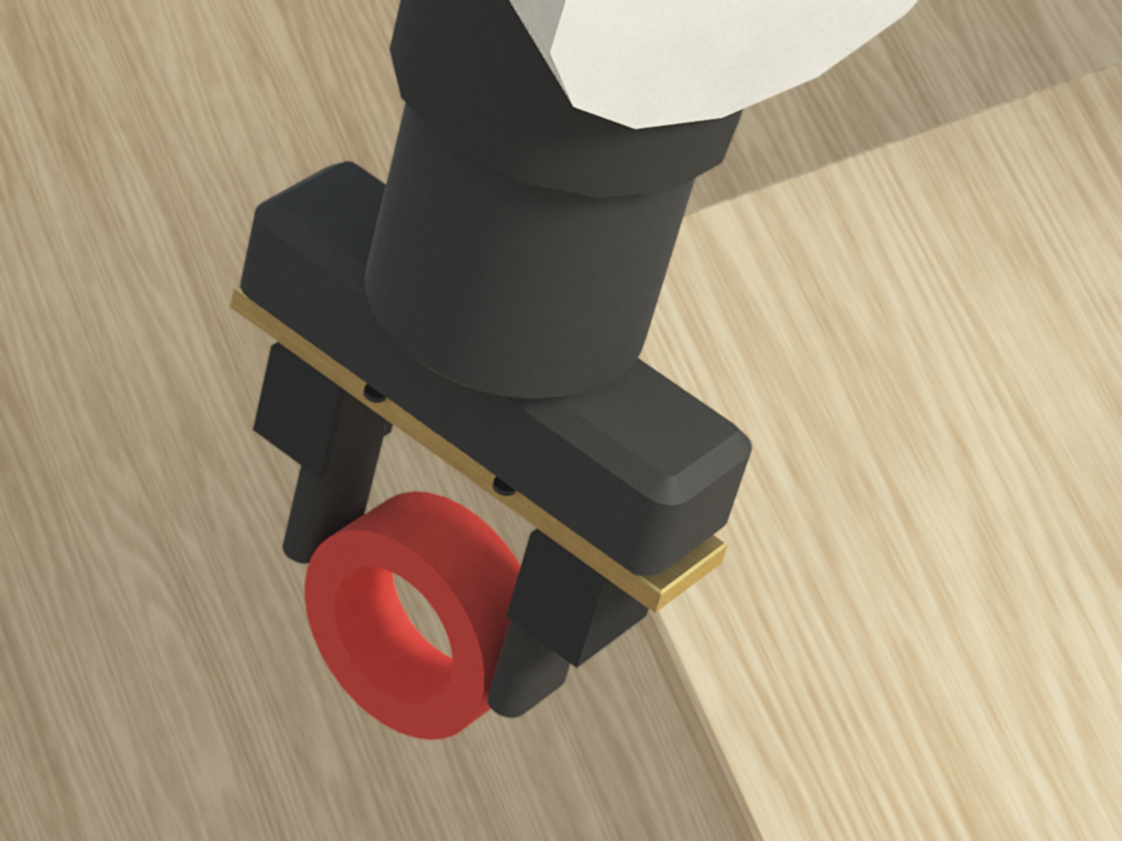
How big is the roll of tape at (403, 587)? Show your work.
Actual size: about 4.7 cm
Opposite edges: (355, 521), (488, 704)
Size in the image = sqrt((488 - 355)^2 + (704 - 521)^2) = 226 px
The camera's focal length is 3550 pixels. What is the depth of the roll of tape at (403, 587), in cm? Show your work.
Depth = focal length * actual size / size in the image = 3550 * 4.7 / 226 = 73.8 cm
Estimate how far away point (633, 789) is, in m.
1.883
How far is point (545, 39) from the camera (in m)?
0.580
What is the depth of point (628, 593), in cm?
68.4
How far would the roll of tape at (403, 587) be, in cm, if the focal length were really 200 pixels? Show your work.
Depth = focal length * actual size / size in the image = 200 * 4.7 / 226 = 4.2 cm
